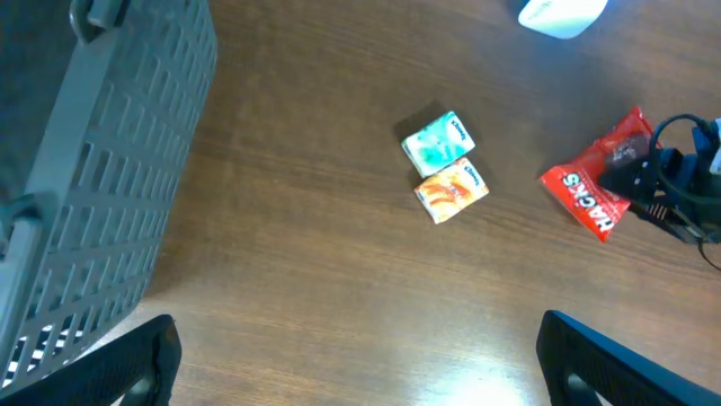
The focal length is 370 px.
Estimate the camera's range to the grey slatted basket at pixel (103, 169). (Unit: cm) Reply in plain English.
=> The grey slatted basket at pixel (103, 169) appears at a camera distance of 23.5 cm.
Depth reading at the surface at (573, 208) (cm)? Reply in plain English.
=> The estimated depth of the surface at (573, 208) from the camera is 47.7 cm.
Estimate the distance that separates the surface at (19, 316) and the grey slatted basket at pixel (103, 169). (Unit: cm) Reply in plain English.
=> Between the surface at (19, 316) and the grey slatted basket at pixel (103, 169), the distance is 9.4 cm.
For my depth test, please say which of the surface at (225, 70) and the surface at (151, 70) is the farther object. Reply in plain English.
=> In this photo, of the surface at (225, 70) and the surface at (151, 70), the more distant one is the surface at (225, 70).
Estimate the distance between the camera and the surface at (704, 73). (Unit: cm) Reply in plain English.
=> In this image, the depth of the surface at (704, 73) is roughly 54.3 cm.
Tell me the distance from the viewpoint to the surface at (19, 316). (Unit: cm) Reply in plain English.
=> From the viewpoint of this photo, the surface at (19, 316) is 18.7 cm away.
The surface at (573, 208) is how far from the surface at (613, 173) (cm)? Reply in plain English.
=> The segment joining the surface at (613, 173) and the surface at (573, 208) has a length of 6.2 cm.
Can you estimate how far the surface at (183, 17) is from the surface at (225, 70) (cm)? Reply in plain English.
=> Measured in 3D, the distance from the surface at (225, 70) to the surface at (183, 17) is 16.6 cm.
